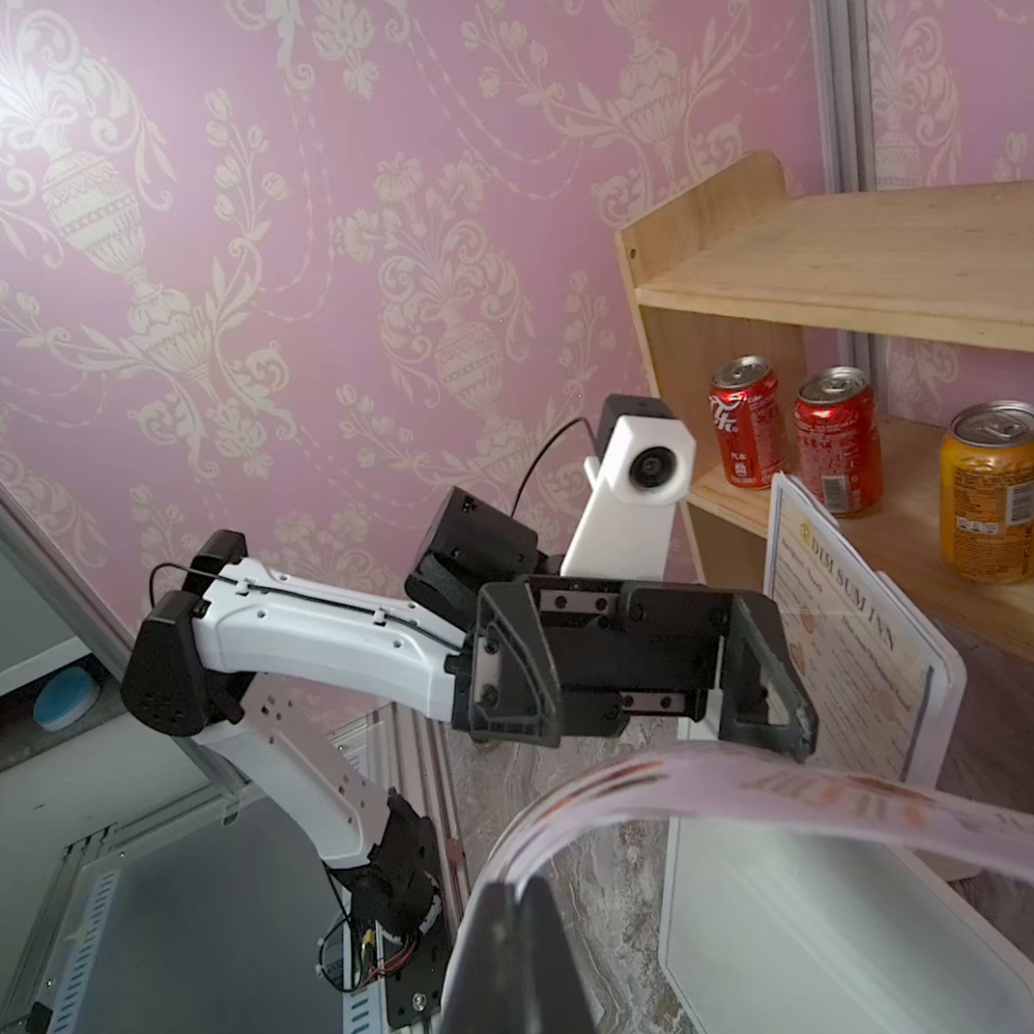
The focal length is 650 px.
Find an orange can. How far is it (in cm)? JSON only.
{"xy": [998, 445], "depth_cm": 42.6}
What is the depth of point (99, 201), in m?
0.623
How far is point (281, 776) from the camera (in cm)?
53.6
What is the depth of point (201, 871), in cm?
86.1
